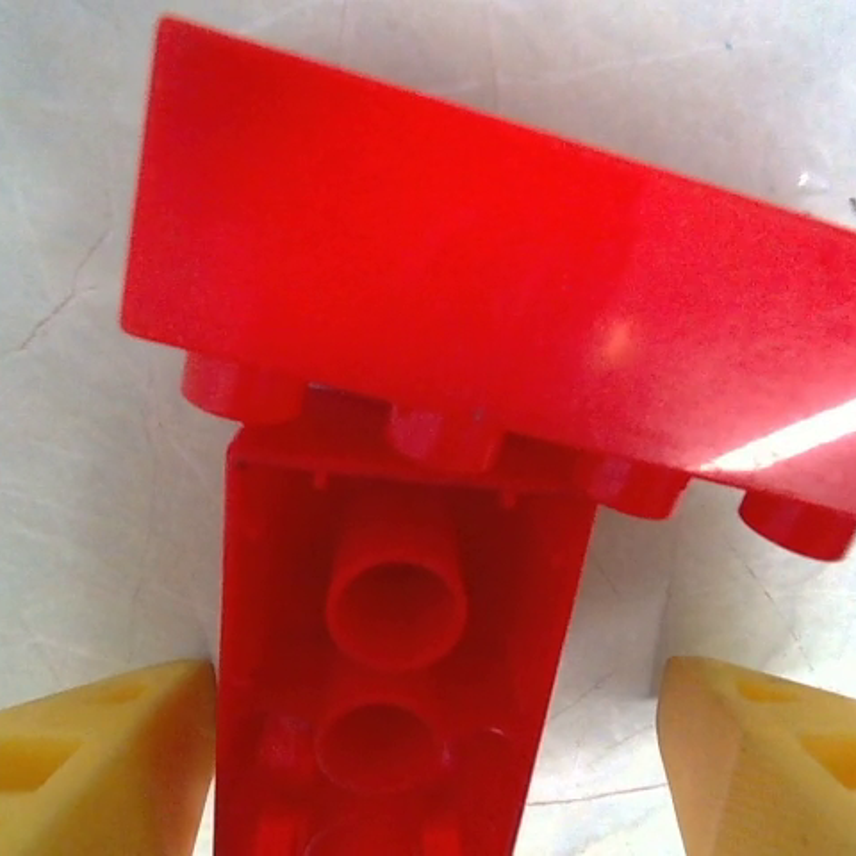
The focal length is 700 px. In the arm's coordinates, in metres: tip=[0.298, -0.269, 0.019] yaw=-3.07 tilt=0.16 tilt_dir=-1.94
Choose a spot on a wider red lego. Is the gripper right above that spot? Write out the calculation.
Wider red lego: pixel (551, 341)
Spot straight below the gripper: (439, 695)
Gap right in the picture ≈ 0.005 m
Gap up in the picture ≈ 0.054 m
Picture right, in the arm's axes = (cos(yaw), sin(yaw)) = (cos(-3.07), sin(-3.07)) = (-0.997, -0.072)
Picture up, in the arm's axes = (-sin(yaw), cos(yaw)) = (0.072, -0.997)
Move = gap right × picture right + gap up × picture up = 0.005 × (-0.997, -0.072) + 0.054 × (0.072, -0.997) = (-0.001, -0.054) m
Goal = tip + move = (0.298, -0.269) + (-0.001, -0.054) = (0.297, -0.323) m
Length of the move = √((-0.001)² + (-0.054)²) = 0.054 m
Lined up (within 0.02 m)? 0.054 ≥ 0.02, so no
